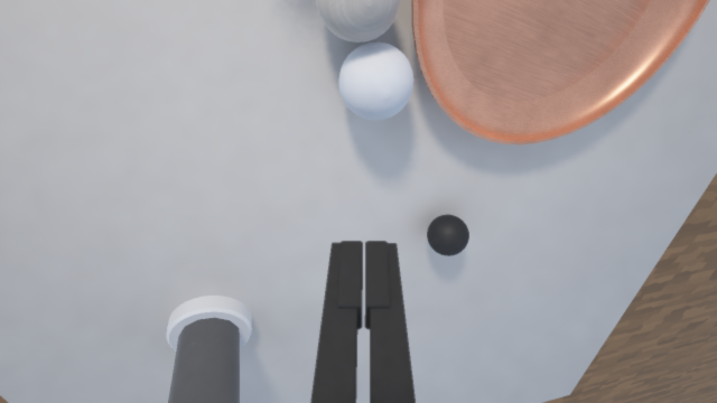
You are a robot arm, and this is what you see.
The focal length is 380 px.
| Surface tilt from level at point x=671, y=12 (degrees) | 33 |
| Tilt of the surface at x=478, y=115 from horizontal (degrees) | 31 |
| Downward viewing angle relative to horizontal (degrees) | 51 |
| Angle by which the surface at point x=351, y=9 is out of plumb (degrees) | 66 |
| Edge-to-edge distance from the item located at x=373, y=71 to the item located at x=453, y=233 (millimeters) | 150 |
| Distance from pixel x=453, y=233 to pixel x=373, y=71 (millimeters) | 203 |
